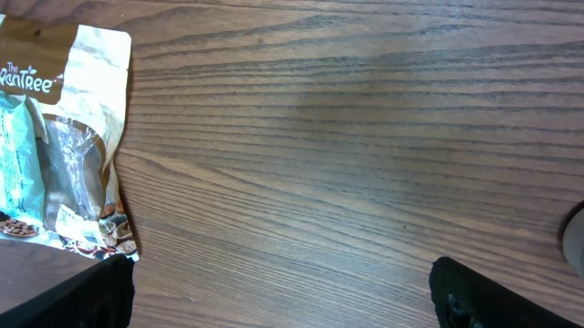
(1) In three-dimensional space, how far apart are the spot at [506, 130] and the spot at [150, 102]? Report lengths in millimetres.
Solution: 256
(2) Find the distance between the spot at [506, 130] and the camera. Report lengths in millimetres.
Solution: 176
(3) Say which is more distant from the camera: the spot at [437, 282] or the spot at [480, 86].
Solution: spot at [480, 86]
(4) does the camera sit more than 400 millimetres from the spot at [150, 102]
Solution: Nope
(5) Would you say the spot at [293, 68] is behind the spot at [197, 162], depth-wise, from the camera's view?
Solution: Nope
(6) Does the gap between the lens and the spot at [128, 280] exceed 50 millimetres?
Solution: Yep
